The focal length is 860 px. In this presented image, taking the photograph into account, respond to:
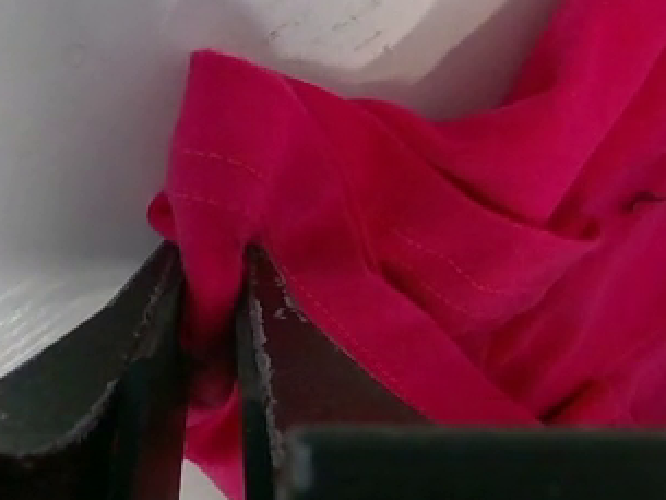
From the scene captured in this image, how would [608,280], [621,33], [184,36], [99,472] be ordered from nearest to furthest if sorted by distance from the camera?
1. [99,472]
2. [184,36]
3. [621,33]
4. [608,280]

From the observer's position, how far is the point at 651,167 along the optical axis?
0.178 meters

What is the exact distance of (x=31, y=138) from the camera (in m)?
0.126

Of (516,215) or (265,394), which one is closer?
(265,394)

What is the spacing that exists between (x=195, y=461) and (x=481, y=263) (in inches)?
2.68

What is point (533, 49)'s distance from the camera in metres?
0.151

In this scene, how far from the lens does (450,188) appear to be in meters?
0.156

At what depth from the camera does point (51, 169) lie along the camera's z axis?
0.427 feet

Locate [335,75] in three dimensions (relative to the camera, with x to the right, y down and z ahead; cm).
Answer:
(0.0, -2.9, 14.2)

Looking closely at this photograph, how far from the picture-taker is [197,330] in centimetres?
13.8

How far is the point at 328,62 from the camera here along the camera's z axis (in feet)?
0.458

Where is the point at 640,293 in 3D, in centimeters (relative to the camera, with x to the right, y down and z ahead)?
(6.9, 0.9, 20.2)

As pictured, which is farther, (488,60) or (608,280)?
(608,280)

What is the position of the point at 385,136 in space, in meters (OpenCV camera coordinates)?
(0.009, -0.020, 0.148)

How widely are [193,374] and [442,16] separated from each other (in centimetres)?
7.3

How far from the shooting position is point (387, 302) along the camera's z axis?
166 mm

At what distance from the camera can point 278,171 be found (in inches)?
5.67

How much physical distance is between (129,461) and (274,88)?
0.069m

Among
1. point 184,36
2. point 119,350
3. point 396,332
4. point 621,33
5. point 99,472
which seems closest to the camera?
point 99,472

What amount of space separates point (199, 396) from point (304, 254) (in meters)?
0.031

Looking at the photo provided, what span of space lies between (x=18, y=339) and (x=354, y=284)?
0.061 meters

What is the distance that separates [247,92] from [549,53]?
0.055 m

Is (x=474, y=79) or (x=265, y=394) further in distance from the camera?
(x=474, y=79)
